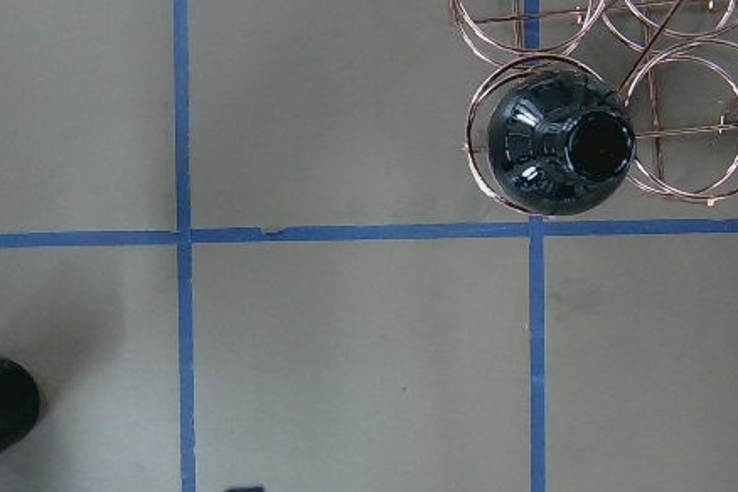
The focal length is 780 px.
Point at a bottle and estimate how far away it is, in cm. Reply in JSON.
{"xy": [560, 140], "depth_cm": 29.1}
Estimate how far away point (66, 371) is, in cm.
54.7
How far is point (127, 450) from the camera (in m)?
0.547
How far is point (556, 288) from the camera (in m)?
0.534
